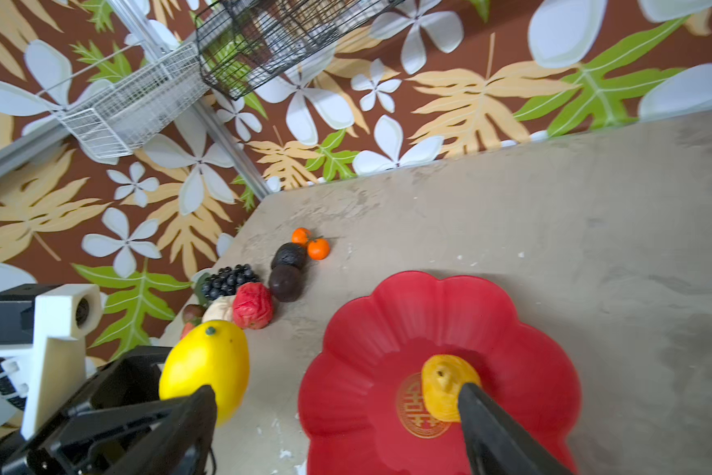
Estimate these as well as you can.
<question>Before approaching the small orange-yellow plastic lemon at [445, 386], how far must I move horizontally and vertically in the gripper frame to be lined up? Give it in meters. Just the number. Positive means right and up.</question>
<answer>+0.100, -0.127</answer>
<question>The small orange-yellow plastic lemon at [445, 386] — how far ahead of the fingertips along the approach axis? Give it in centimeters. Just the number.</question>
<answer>10.1</answer>
